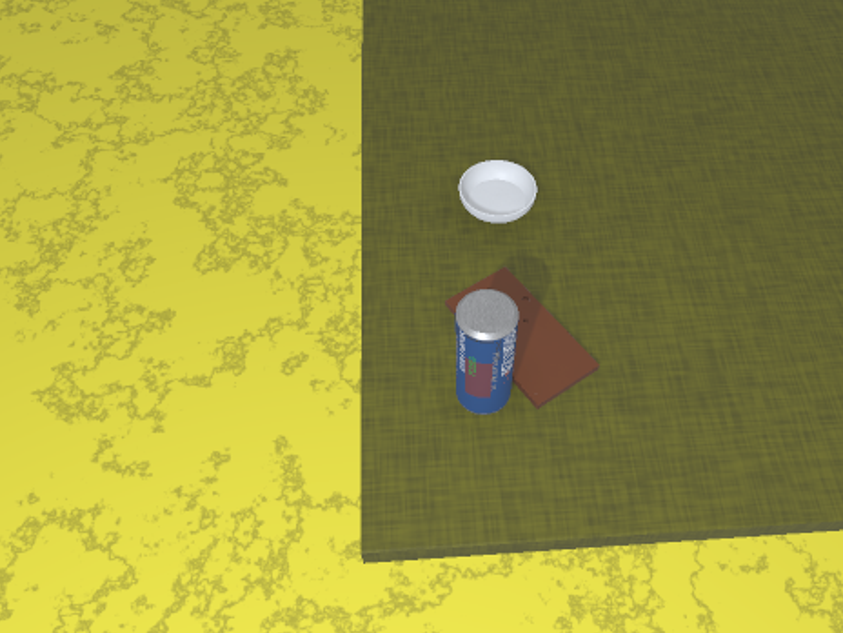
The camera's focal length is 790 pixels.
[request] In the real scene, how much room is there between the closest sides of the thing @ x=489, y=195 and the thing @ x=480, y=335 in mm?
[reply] 181 mm
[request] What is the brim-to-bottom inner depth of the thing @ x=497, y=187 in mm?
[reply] 20 mm
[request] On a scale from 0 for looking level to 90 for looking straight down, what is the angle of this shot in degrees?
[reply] 54°
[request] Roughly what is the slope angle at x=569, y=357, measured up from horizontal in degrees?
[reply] 0°
